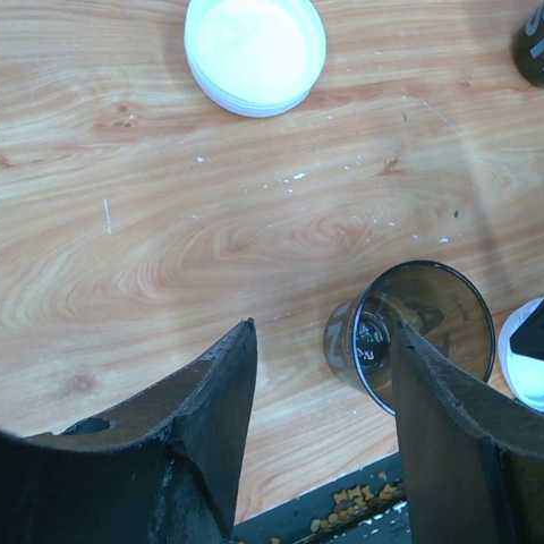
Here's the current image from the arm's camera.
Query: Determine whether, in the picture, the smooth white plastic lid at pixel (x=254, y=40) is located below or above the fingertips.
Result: In the picture, the smooth white plastic lid at pixel (x=254, y=40) is above the fingertips.
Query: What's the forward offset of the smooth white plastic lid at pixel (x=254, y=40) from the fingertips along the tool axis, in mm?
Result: Close to 250 millimetres.
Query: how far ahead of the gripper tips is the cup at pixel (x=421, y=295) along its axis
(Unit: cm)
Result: Still 10.5 centimetres.
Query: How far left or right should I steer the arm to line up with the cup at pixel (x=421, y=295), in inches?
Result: Roughly 2.3 inches right.
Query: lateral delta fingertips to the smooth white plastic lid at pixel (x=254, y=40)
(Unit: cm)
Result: About 4.9 centimetres left.
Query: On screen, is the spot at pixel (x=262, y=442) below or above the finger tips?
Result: The spot at pixel (x=262, y=442) appears below the finger tips in the frame.
